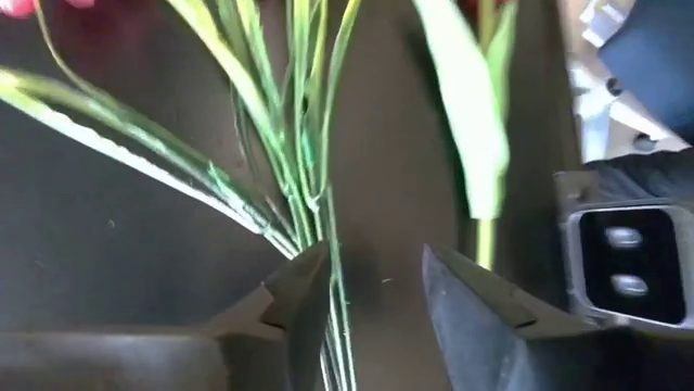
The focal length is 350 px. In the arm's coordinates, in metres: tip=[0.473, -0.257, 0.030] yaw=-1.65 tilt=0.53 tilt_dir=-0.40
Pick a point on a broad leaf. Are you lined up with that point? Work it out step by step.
Broad leaf: pixel (466, 121)
Where the gripper would land: (357, 257)
Offset right in the image ≈ 0.045 m
Offset up in the image ≈ 0.058 m
Image right, in the arm's axes = (cos(yaw), sin(yaw)) = (cos(-1.65), sin(-1.65)) = (-0.079, -0.997)
Image up, in the arm's axes = (-sin(yaw), cos(yaw)) = (0.997, -0.079)
Move = offset right × image right + offset up × image up = 0.045 × (-0.079, -0.997) + 0.058 × (0.997, -0.079) = (0.054, -0.049) m
Target = tip + move = (0.473, -0.257) + (0.054, -0.049) = (0.527, -0.306) m
Length of the move = √(0.054² + (-0.049)²) = 0.073 m
Lined up (within 0.02 m)? 0.073 ≥ 0.02, so no
